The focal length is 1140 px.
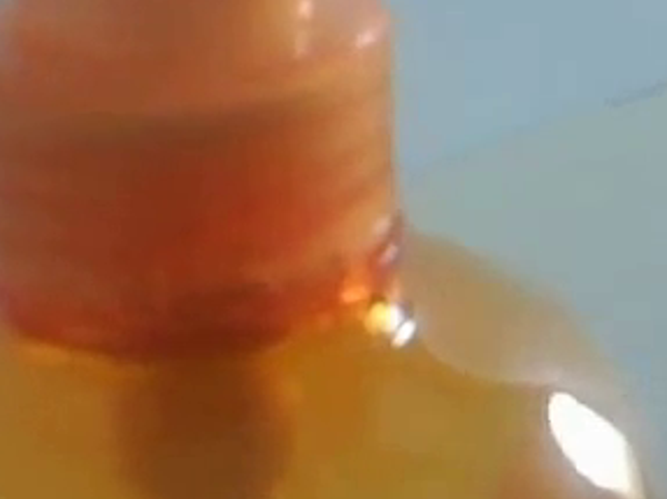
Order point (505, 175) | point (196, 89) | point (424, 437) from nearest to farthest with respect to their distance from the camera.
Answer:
point (424, 437)
point (196, 89)
point (505, 175)

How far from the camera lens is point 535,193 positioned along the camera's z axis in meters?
0.58

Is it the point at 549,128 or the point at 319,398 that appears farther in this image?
the point at 549,128

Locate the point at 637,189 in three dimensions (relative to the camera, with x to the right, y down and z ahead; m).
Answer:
(0.151, -0.030, 0.579)

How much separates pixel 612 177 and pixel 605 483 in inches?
9.55

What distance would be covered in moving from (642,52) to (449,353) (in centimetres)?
29.9

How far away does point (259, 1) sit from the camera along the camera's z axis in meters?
0.49

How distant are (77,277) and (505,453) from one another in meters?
0.18

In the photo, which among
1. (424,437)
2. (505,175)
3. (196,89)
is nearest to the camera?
(424,437)

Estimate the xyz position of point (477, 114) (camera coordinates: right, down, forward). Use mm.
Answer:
(76, -71, 609)

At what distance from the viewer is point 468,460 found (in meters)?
0.38

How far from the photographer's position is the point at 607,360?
0.45 metres

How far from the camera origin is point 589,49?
642 millimetres

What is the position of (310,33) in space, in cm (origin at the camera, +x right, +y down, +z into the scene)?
(-1.1, -9.7, 51.6)

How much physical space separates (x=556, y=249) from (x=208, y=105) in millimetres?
173

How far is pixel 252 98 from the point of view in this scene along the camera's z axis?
1.627ft

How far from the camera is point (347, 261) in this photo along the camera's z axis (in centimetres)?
51.5

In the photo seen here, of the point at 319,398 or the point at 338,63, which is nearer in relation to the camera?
the point at 319,398

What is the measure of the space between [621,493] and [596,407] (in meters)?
0.05

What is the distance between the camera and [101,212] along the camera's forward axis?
0.46 meters

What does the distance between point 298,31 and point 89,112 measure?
0.11 metres

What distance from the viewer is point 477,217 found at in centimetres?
56.0
